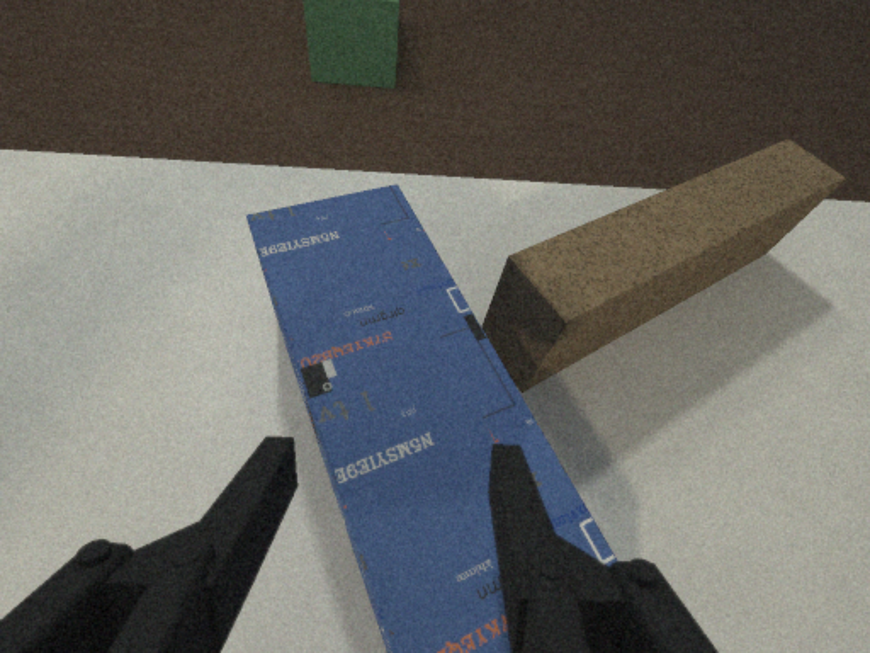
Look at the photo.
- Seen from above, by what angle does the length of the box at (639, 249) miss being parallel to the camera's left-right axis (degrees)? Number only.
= 32
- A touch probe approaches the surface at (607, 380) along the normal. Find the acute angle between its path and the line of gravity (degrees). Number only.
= 0
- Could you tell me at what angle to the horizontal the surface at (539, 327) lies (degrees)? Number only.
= 90
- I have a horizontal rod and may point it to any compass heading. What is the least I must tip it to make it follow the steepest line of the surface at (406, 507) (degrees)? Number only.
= 0
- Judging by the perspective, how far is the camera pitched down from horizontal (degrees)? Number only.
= 56
